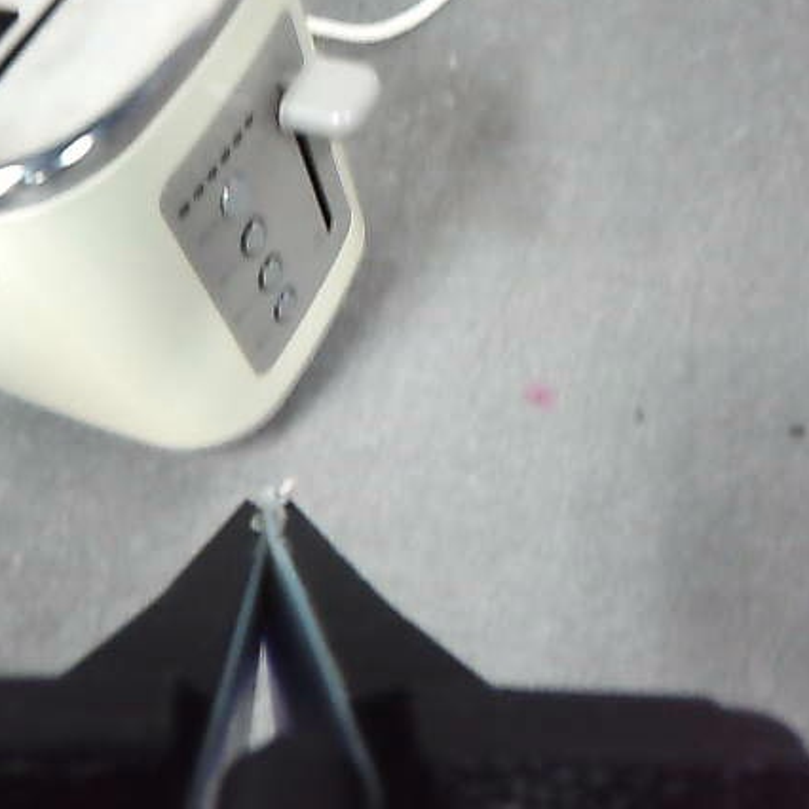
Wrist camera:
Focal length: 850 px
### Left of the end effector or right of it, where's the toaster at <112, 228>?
Left, I think.

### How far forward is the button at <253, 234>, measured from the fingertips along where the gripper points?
170mm ahead.

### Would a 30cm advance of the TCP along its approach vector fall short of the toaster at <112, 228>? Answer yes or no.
No.

